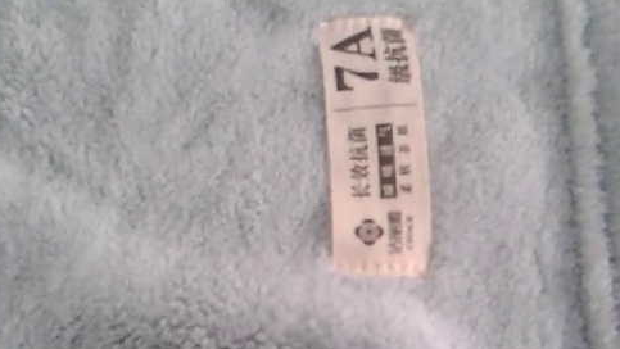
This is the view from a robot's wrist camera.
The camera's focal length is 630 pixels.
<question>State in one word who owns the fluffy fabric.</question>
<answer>Unknown</answer>
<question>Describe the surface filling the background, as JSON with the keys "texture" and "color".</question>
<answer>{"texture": "fluffy fabric", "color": "pale blue-grey"}</answer>
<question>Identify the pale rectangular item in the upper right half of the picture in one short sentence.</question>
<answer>It is a fabric label with dark printed writing.</answer>
